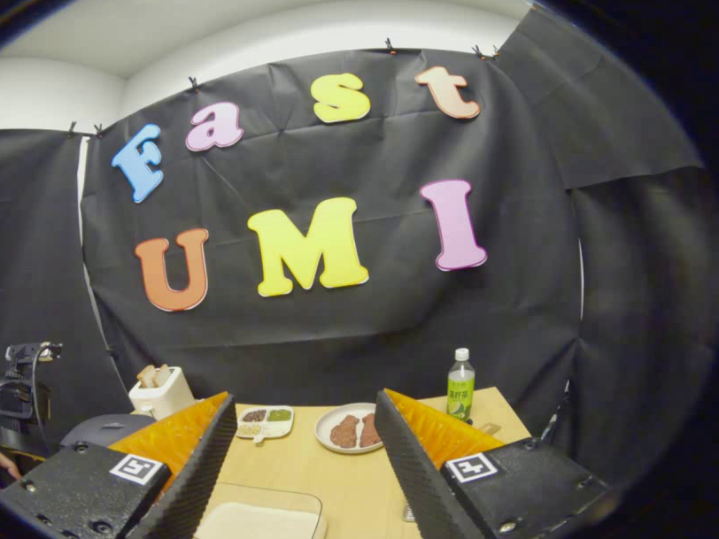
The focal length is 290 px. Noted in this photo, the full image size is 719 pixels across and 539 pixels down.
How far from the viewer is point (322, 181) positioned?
896 mm

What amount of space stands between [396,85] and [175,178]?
941 mm

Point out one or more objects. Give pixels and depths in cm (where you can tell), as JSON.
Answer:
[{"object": "table", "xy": [354, 502]}, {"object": "divided dish", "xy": [264, 419], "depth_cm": 65.0}, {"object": "toaster", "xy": [161, 389], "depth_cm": 54.6}, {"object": "bottle", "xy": [460, 385], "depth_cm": 55.6}, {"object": "plate", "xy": [324, 431], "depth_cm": 59.0}, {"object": "cooker", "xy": [104, 427]}]

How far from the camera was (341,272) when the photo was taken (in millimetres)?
895

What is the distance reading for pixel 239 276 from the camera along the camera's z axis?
2.810 ft

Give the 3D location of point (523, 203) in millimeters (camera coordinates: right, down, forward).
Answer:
(589, -266, 854)

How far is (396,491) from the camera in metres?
0.37

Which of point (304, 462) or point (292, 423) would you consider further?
point (292, 423)

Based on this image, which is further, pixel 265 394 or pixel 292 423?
pixel 265 394

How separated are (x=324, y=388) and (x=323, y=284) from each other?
402 mm

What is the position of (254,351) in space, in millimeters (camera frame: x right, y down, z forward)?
(-344, 314, 866)

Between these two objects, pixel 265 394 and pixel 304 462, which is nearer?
pixel 304 462

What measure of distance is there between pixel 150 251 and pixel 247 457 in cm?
85.3

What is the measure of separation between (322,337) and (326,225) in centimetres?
40.9

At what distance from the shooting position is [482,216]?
869mm

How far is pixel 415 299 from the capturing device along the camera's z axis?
883 mm

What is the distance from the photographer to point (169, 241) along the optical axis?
83.9 centimetres

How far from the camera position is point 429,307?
2.885 ft
